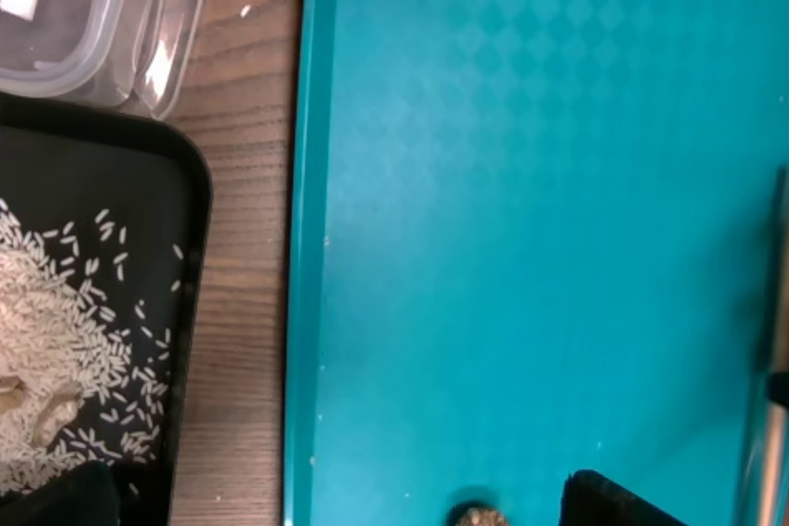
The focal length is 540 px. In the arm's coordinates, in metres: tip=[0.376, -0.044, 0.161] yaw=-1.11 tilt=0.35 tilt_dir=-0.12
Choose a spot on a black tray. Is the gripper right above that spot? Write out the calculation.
Black tray: at (72, 160)
Spot straight below the gripper: (270, 313)
Offset right in the image ≈ -0.082 m
Offset up in the image ≈ 0.069 m
Image right, in the arm's axes = (cos(yaw), sin(yaw)) = (cos(-1.11), sin(-1.11)) = (0.445, -0.896)
Image up, in the arm's axes = (-sin(yaw), cos(yaw)) = (0.896, 0.445)
Move = offset right × image right + offset up × image up = -0.082 × (0.445, -0.896) + 0.069 × (0.896, 0.445) = (0.025, 0.104) m
Target = tip + move = (0.376, -0.044) + (0.025, 0.104) = (0.401, 0.060) m
Distance to move = √(0.025² + 0.104²) = 0.107 m
Lined up (within 0.02 m)? 0.107 ≥ 0.02, so no
